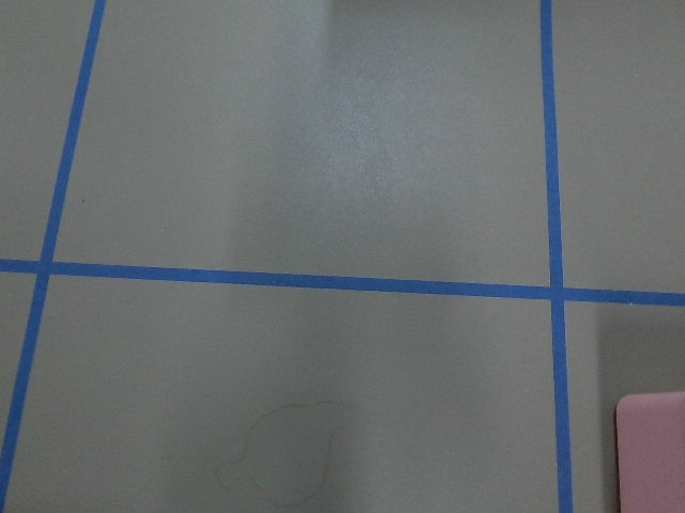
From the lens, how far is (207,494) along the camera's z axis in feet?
1.154

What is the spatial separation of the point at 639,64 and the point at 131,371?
490mm

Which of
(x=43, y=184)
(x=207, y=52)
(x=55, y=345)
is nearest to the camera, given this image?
(x=55, y=345)

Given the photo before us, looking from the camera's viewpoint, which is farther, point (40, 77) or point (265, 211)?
point (40, 77)

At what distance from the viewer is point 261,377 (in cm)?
37.0

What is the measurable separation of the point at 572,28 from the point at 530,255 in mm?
214

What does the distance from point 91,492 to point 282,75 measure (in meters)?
0.357

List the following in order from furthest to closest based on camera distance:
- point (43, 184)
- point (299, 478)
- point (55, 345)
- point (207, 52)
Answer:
point (207, 52)
point (43, 184)
point (55, 345)
point (299, 478)

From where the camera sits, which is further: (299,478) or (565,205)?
(565,205)

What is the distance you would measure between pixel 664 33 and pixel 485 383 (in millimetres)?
347

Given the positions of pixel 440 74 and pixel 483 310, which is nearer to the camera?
pixel 483 310

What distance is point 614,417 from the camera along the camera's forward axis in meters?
0.361

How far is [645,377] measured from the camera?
367 millimetres

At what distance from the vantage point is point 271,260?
0.390 meters

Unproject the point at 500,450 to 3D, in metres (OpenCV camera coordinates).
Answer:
(0.113, 0.141, 0.357)

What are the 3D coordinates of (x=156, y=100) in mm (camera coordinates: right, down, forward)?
(-160, -132, 423)

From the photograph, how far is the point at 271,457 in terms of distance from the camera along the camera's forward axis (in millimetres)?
357

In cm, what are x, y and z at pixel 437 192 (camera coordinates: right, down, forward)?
(7.6, -5.0, 40.2)

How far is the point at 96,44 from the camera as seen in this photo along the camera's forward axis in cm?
43.6

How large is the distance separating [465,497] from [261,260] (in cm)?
22.9

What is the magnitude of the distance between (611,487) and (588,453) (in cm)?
2.7

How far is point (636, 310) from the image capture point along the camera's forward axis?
379mm

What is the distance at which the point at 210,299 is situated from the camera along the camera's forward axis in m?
0.384
